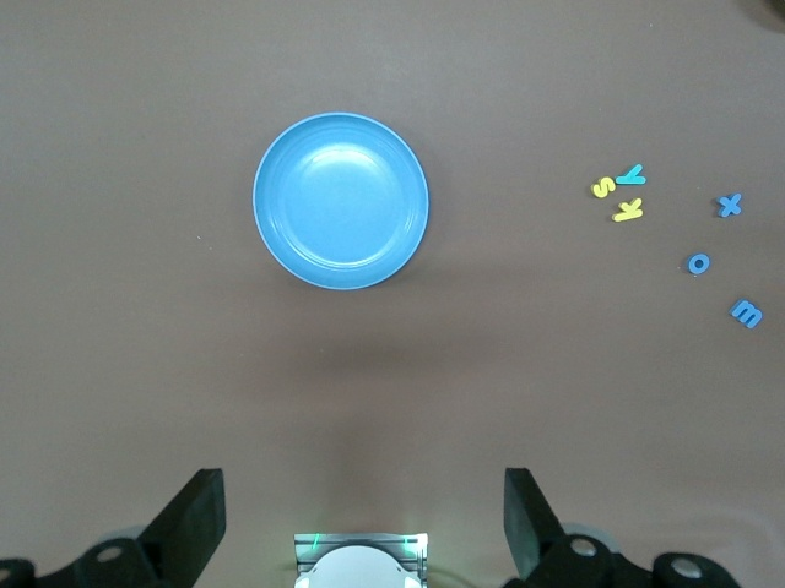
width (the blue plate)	19.6cm
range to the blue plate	54.6cm
